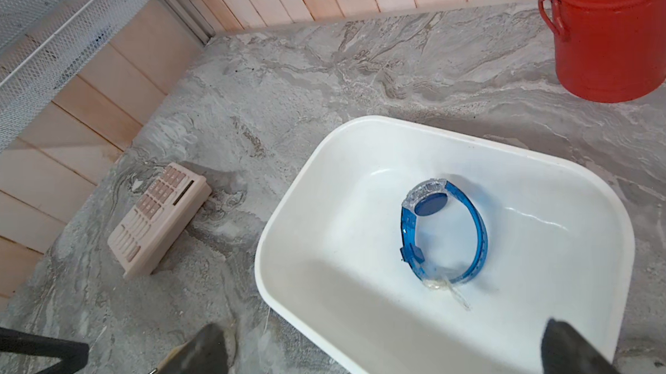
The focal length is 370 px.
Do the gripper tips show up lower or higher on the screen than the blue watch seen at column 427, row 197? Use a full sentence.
The gripper tips are lower in the picture.
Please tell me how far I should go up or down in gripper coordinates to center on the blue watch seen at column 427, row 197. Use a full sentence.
The TCP, moving up or down in the gripper's frame to center on the blue watch seen at column 427, row 197, needs to go 9.5 cm down.
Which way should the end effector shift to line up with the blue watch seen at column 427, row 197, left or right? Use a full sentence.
Measured against the claw, the blue watch seen at column 427, row 197 lies right.
